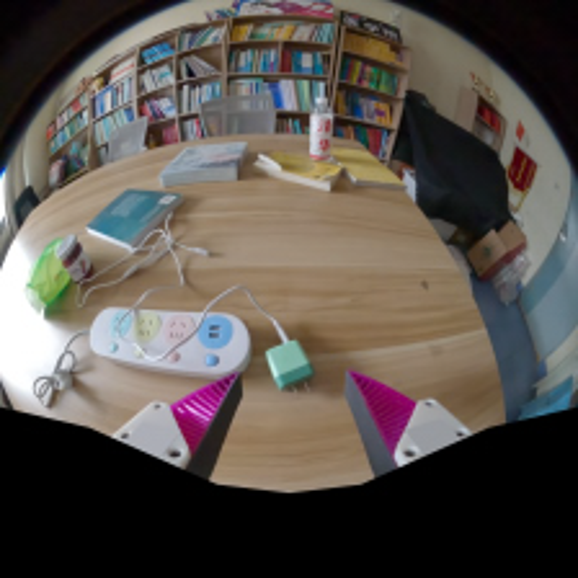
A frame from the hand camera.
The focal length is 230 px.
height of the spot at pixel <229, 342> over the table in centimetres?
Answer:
3.3 centimetres
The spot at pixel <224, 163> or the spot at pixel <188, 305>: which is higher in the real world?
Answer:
The spot at pixel <224, 163>
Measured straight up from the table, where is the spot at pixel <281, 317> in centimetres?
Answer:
0.0 centimetres
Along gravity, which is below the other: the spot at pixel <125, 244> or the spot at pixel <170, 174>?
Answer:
The spot at pixel <125, 244>
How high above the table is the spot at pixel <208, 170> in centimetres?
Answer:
3.6 centimetres
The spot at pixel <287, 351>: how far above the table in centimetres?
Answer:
2.9 centimetres
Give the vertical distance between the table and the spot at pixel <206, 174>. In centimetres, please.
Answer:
2.4 centimetres
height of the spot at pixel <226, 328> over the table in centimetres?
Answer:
3.3 centimetres
